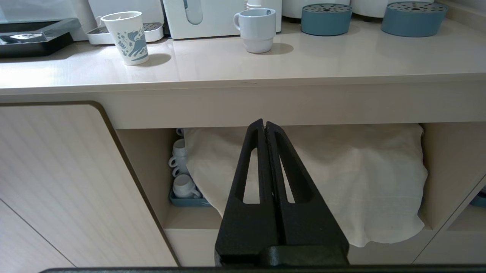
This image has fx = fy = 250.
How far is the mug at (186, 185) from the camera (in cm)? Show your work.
Actual span ≈ 7.5 cm
Edge pixels: (186, 198), (187, 175)
Span in pixels = √((187 - 186)² + (198 - 175)²) = 23 px
Depth = focal length · actual span / span in pixels = 250 · 7.5 / 23 = 81.5 cm
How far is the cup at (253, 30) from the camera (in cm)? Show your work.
Actual span ≈ 7.4 cm
Edge pixels: (239, 30), (275, 30)
Span in pixels = 275 - 239 = 36 px
Depth = focal length · actual span / span in pixels = 250 · 7.4 / 36 = 51.4 cm
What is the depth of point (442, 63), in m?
0.449
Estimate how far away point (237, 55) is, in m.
0.534
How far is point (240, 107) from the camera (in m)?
0.478
